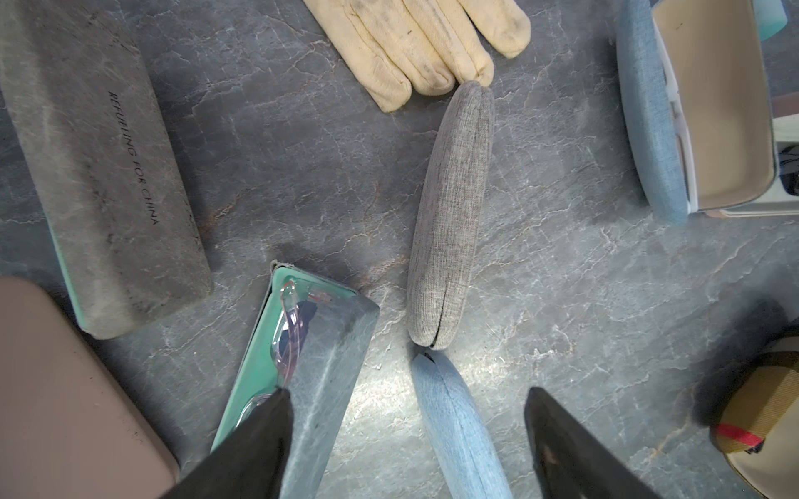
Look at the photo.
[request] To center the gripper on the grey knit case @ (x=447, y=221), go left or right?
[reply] Right!
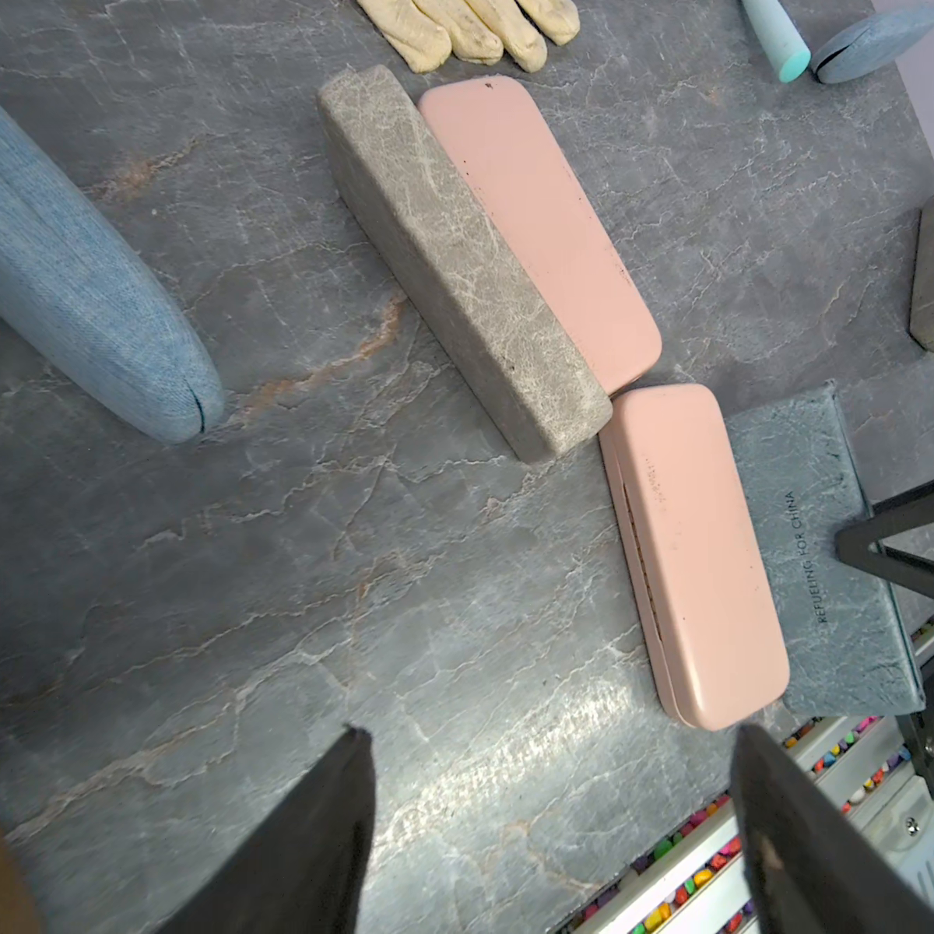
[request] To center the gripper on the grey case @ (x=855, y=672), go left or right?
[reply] Right!
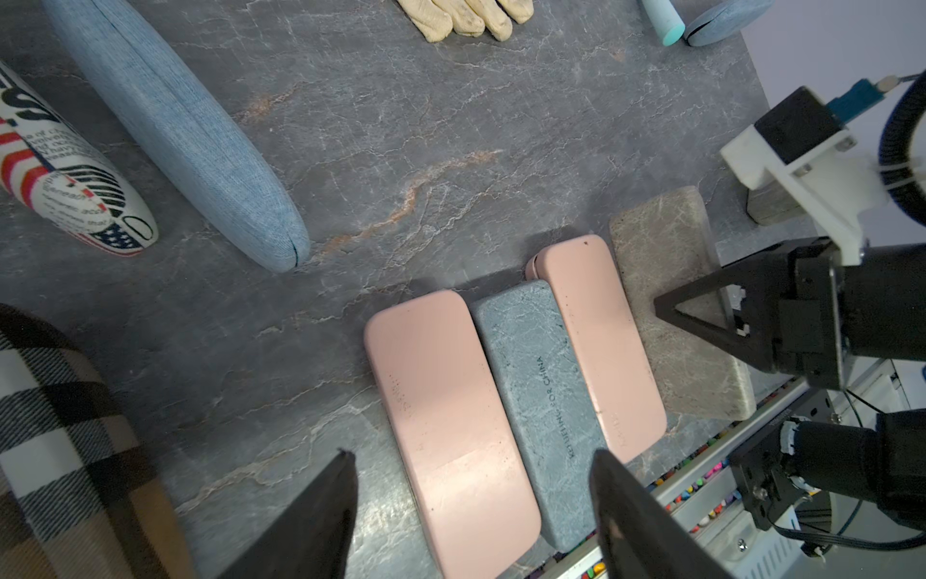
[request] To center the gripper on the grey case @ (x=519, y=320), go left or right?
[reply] Right!
